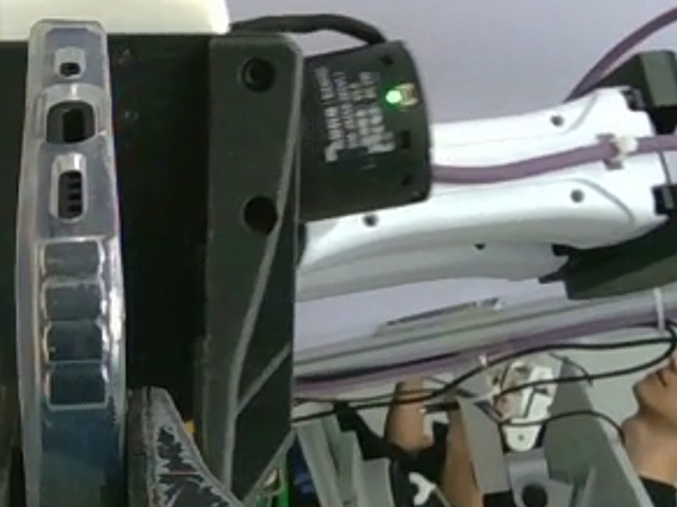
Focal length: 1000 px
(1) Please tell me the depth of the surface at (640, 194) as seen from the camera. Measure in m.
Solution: 0.455
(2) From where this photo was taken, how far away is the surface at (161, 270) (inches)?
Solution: 9.2
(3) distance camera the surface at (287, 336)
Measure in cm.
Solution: 25.4
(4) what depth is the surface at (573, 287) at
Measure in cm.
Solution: 53.1
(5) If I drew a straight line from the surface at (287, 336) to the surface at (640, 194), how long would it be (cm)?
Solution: 24.8
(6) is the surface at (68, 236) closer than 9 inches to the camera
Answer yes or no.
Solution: yes
